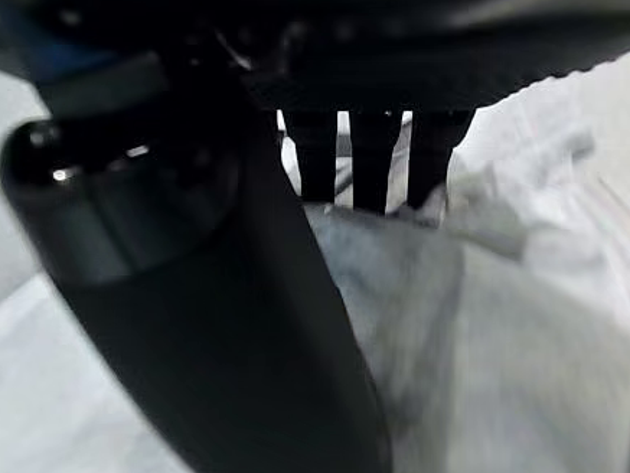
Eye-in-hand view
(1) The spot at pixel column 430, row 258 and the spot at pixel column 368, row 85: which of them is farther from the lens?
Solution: The spot at pixel column 430, row 258
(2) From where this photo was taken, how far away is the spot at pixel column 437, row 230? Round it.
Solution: Around 15 centimeters
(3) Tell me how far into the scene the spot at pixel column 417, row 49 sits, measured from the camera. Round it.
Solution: Around 6 centimeters
